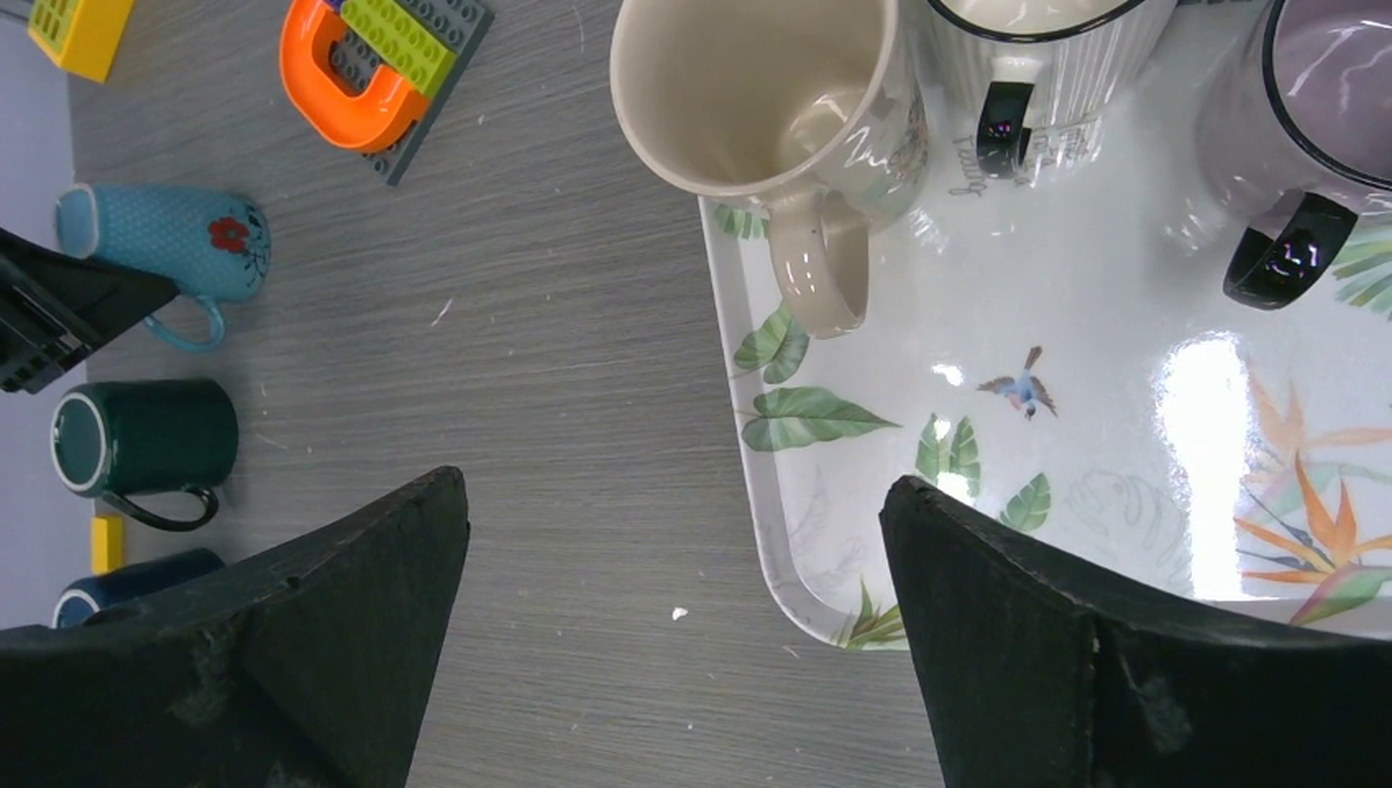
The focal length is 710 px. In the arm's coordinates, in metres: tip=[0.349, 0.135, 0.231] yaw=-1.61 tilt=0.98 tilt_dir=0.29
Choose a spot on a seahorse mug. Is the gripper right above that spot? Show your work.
Seahorse mug: pixel (765, 89)
Where the gripper would land: (867, 451)
Gap right in the picture ≈ -0.030 m
Gap up in the picture ≈ 0.157 m
Picture right, in the arm's axes = (cos(yaw), sin(yaw)) = (cos(-1.61), sin(-1.61)) = (-0.039, -0.999)
Picture up, in the arm's axes = (-sin(yaw), cos(yaw)) = (0.999, -0.039)
Move = gap right · picture right + gap up · picture up = -0.030 · (-0.039, -0.999) + 0.157 · (0.999, -0.039) = (0.158, 0.024) m
New position = tip + move = (0.349, 0.135) + (0.158, 0.024) = (0.507, 0.159) m
Length of the move = √(0.158² + 0.024²) = 0.160 m
Lined up (within 0.02 m)? 0.160 ≥ 0.02, so no
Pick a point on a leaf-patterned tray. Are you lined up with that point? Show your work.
Leaf-patterned tray: pixel (1153, 419)
Where the gripper would land: (867, 451)
Gap right in the picture ≈ 0.118 m
Gap up in the picture ≈ 0.015 m
Picture right, in the arm's axes = (cos(yaw), sin(yaw)) = (cos(-1.61), sin(-1.61)) = (-0.039, -0.999)
Picture up, in the arm's axes = (-sin(yaw), cos(yaw)) = (0.999, -0.039)
Move = gap right · picture right + gap up · picture up = 0.118 · (-0.039, -0.999) + 0.015 · (0.999, -0.039) = (0.010, -0.118) m
New position = tip + move = (0.349, 0.135) + (0.010, -0.118) = (0.359, 0.017) m
Length of the move = √(0.010² + (-0.118)²) = 0.118 m
Lined up (within 0.02 m)? 0.118 ≥ 0.02, so no
